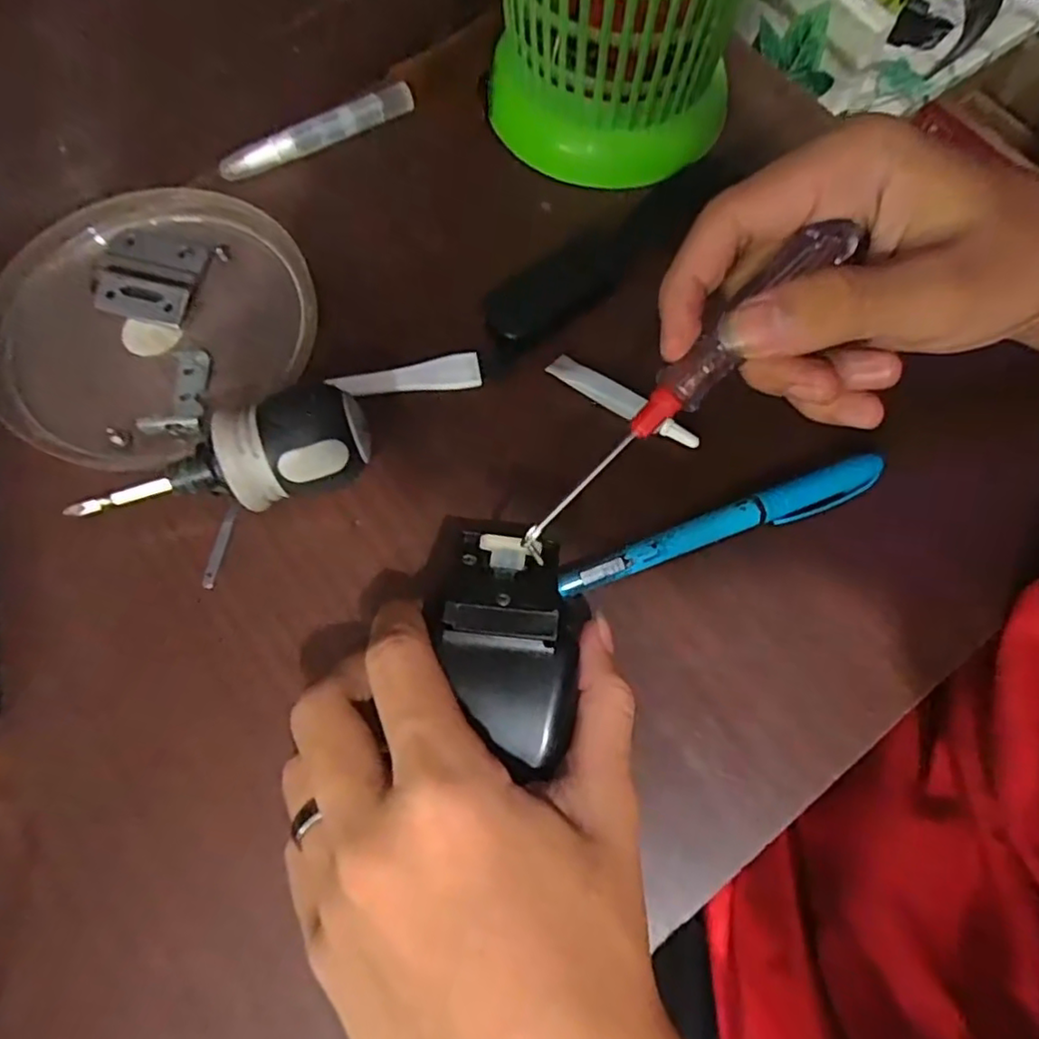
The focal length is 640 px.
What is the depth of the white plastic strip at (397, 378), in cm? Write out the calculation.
Edges: (325, 384), (478, 362)
True span parallel to the image plane ~ 6.4 cm
Span in the image = sqrt((478 - 325)**2 + (384 - 362)**2) = 155 px
Depth = focal length * true span / span in the image = 640 * 6.4 / 155 = 26.4 cm
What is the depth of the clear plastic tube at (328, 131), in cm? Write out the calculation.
Edges: (219, 175), (412, 93)
True span parallel to the image plane ~ 10.0 cm
Span in the image = sqrt((412 - 219)**2 + (175 - 93)**2) = 210 px
Depth = focal length * true span / span in the image = 640 * 10.0 / 210 = 30.5 cm
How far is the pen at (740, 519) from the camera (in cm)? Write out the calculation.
Edges: (558, 591), (885, 466)
True span parallel to the image plane ~ 13.3 cm
Span in the image = sqrt((885 - 558)**2 + (591 - 466)**2) = 350 px
Depth = focal length * true span / span in the image = 640 * 13.3 / 350 = 24.3 cm
